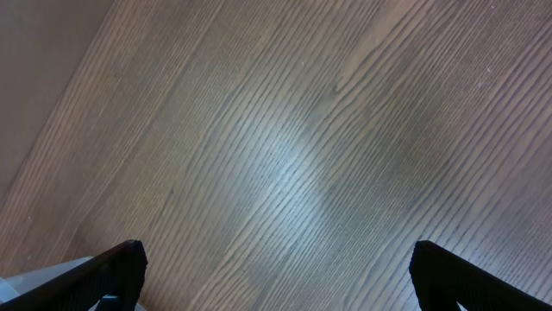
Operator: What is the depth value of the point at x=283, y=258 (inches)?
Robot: 15.0 in.
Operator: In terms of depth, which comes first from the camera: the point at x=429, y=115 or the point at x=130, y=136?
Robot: The point at x=429, y=115.
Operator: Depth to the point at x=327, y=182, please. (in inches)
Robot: 14.6 in.
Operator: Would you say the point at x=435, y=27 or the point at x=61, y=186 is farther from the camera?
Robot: The point at x=61, y=186.
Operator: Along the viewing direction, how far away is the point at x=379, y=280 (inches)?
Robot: 14.0 in.
